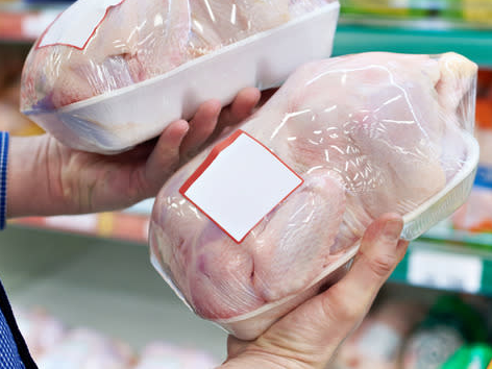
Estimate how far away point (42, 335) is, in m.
1.586
